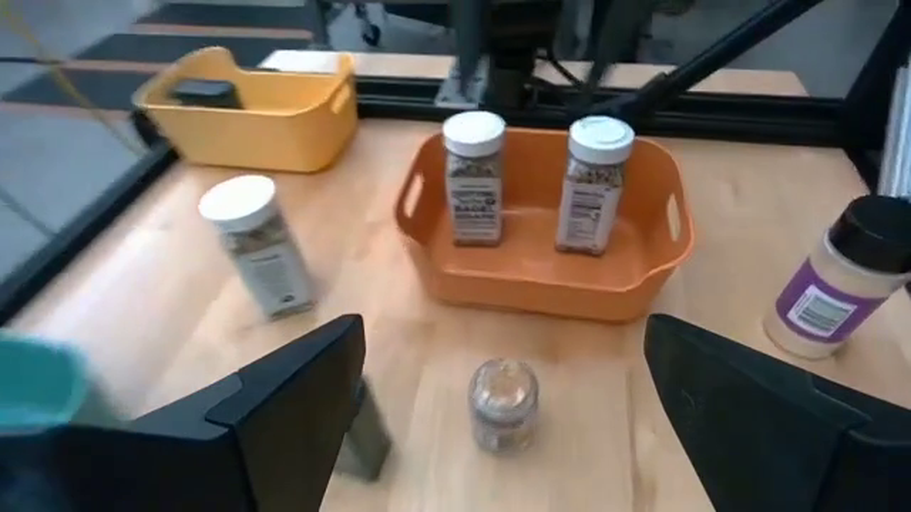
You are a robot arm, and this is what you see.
Would the white-lidded jar near (238, 205) have to shift right in the image to move horizontally toward the white-topped jar near (473, 128)?
(A) yes (B) no
(A)
To touch the white-lidded jar near (238, 205) and then the white-topped jar near (473, 128), should the gripper travel to the left or right?
(A) left (B) right
(B)
